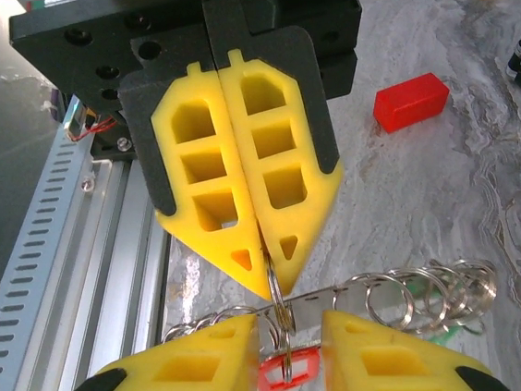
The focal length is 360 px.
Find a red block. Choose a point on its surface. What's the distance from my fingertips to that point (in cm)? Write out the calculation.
Where the fingertips would meet: pixel (290, 330), depth ≈ 9.3 cm
Red block: pixel (403, 104), depth ≈ 31.8 cm
Forward = object depth - fingertip depth = 31.8 - 9.3 = 22.5 cm
Right of the fingertips ≈ 10.2 cm
Down from the fingertips ≈ -11.4 cm
Straight-line distance = √(forward² + right² + down²) = √(22.5² + 10.2² + (-11.4)²) = 27.2 cm
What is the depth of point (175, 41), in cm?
9.9
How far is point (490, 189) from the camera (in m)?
0.30
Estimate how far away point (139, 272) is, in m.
0.28
